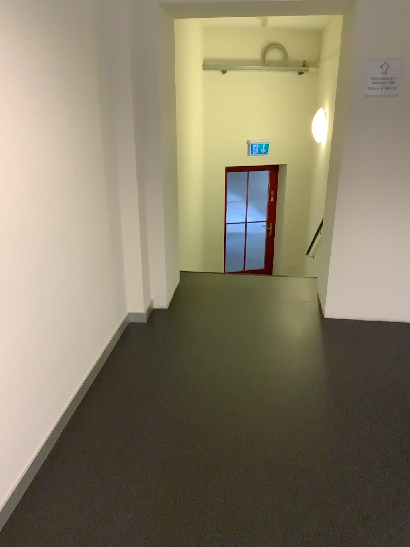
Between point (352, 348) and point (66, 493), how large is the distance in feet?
6.51

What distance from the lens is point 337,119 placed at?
9.92ft

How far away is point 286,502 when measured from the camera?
1.88 metres

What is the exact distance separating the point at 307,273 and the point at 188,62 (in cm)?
263

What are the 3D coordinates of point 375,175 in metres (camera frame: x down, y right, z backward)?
(-0.62, 1.16, -3.08)

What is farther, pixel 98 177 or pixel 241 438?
pixel 98 177

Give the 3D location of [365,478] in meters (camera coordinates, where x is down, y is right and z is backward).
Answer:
(0.92, 0.70, -2.00)

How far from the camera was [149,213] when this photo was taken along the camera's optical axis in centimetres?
337

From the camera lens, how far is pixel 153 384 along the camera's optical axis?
2654 mm

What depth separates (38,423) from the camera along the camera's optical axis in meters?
2.07

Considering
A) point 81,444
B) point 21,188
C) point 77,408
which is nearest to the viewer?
point 21,188

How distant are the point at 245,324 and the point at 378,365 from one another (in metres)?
0.95

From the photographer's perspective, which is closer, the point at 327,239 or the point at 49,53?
the point at 49,53

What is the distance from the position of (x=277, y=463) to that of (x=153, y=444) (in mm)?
588

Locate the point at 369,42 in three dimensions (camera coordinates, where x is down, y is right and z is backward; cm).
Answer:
(-139, 102, -283)

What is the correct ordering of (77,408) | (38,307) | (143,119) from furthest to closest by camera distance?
1. (143,119)
2. (77,408)
3. (38,307)

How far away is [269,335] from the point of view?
3.22 metres

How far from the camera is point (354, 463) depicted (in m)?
2.08

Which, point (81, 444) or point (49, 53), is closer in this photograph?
point (49, 53)

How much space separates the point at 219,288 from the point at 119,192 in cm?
136

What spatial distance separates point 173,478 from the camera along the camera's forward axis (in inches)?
78.5

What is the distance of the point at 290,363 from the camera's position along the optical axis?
289 centimetres

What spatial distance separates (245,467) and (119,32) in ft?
8.20
